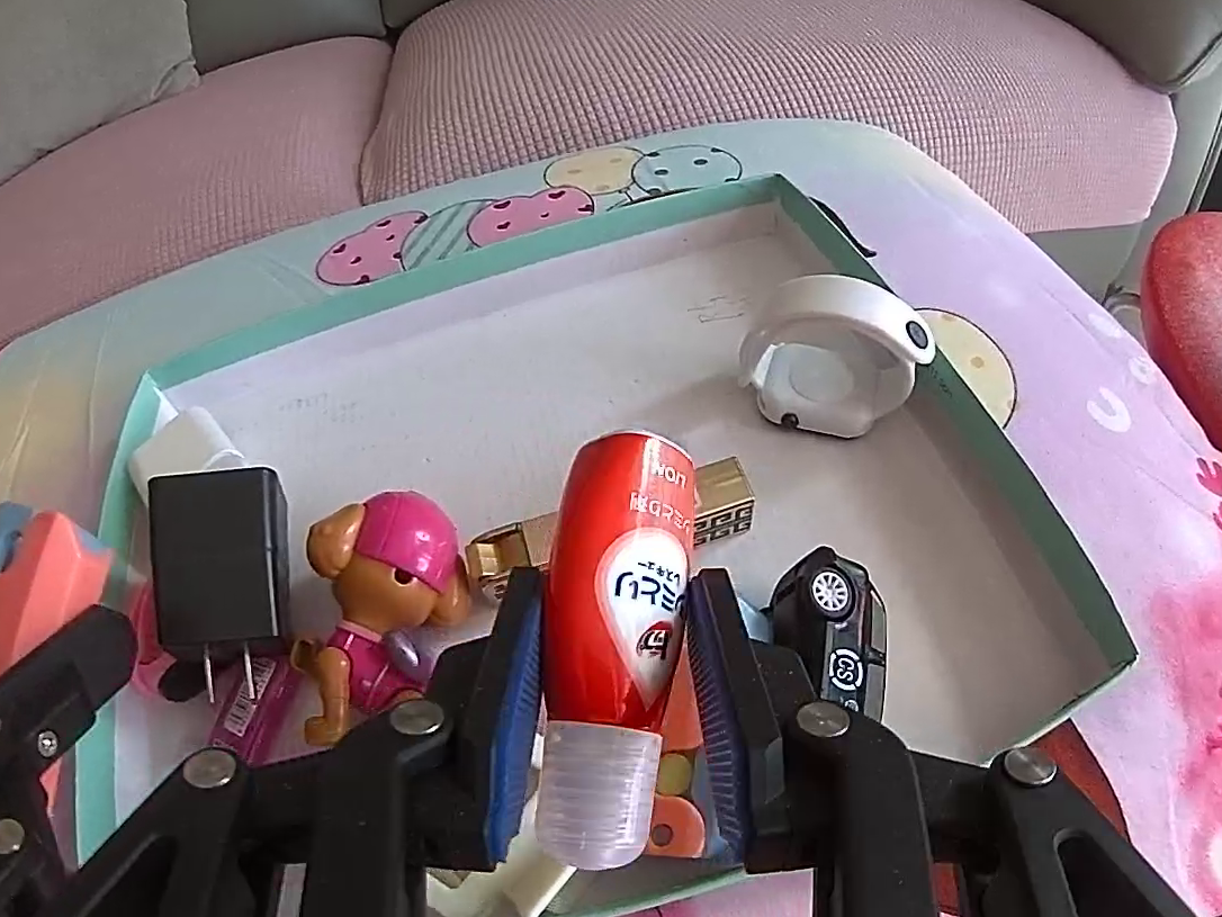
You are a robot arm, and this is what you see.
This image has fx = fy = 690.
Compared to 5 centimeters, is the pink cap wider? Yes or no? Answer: No.
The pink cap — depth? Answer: 17.6 centimeters.
